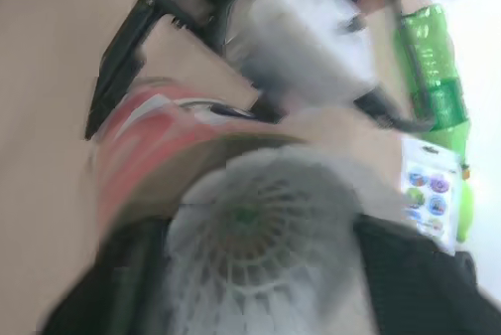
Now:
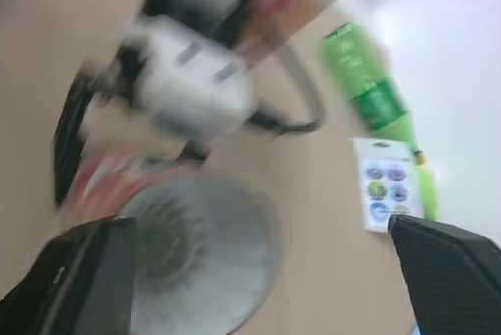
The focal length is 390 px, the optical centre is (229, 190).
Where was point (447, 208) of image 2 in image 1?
[479, 231]
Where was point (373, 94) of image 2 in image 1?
[437, 94]
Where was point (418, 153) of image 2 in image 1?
[465, 167]
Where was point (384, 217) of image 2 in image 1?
hidden
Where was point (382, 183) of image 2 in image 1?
[422, 191]
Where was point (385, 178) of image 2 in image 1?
[426, 187]
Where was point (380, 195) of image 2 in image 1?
[416, 203]
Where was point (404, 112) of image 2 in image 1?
[463, 120]
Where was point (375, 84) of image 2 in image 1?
[439, 83]
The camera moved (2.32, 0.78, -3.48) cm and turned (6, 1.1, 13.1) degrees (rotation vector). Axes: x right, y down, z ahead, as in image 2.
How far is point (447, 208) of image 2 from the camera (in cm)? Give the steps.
In image 1: (479, 231)
Lens distortion: small
With the camera's turn undone = (479, 231) rotated by (-6, -1.1, -13.1) degrees = (478, 215)
Disparity in x = 478 - 447 = 31 px
Pixels from centre = 478 - 229 = 249 px
Depth = (focal length * move right - pixels from centre * move ahead) / disparity = (390 * 2.32 - 249 * (-3.48)) / 31 = (904.8 - (-866.52)) / 31 = 1771.32 / 31 = 57.1 cm
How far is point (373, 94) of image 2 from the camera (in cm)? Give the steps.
In image 1: (437, 94)
Lens distortion: small
With the camera's turn undone = (437, 94) rotated by (-6, -1.1, -13.1) degrees = (401, 95)
Disparity in x = 401 - 373 = 28 px
Pixels from centre = 401 - 229 = 172 px
Depth = (focal length * move right - pixels from centre * move ahead) / disparity = (390 * 2.32 - 172 * (-3.48)) / 28 = (904.8 - (-598.56)) / 28 = 1503.36 / 28 = 53.7 cm
